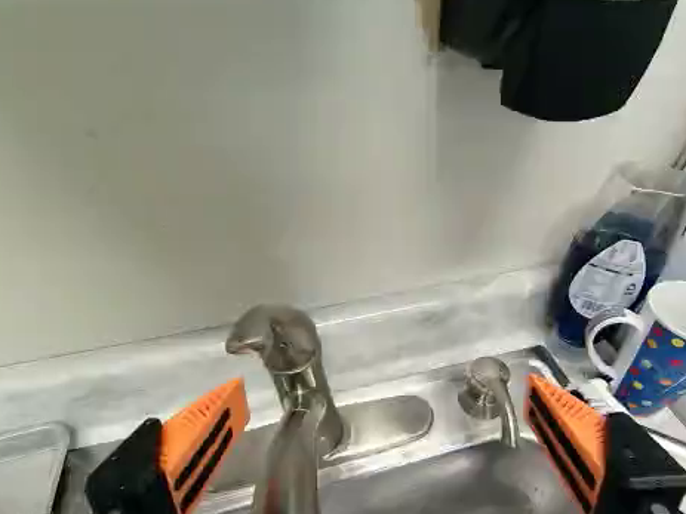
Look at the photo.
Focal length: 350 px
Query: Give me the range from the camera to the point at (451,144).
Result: The depth is 31.5 centimetres.
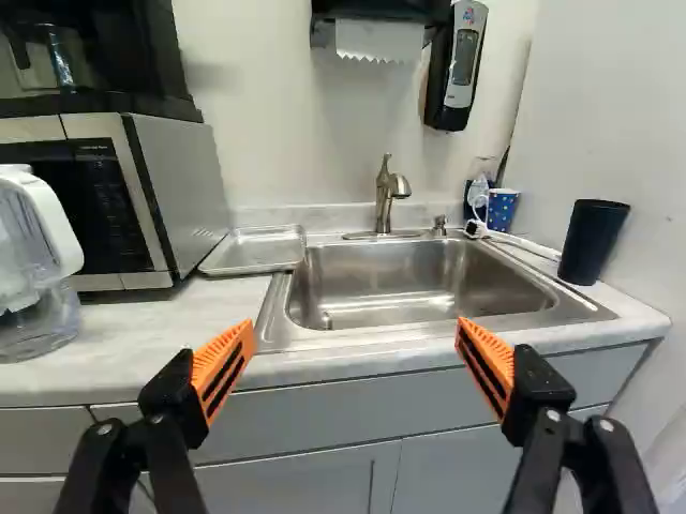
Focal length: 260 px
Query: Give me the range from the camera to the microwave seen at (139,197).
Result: The depth is 41.0 centimetres.
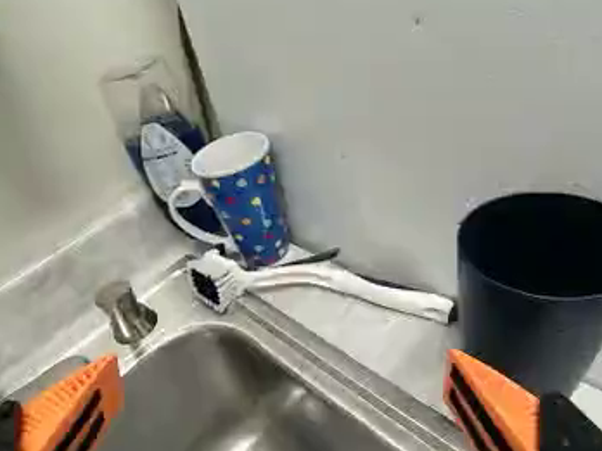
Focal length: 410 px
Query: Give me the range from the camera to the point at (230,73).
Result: The depth is 45.0 centimetres.
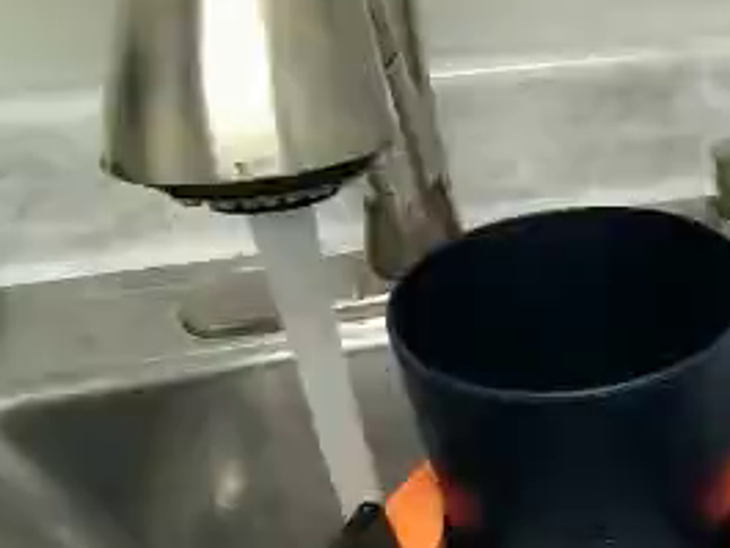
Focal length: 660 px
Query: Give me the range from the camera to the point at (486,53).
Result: The depth is 43.2 centimetres.
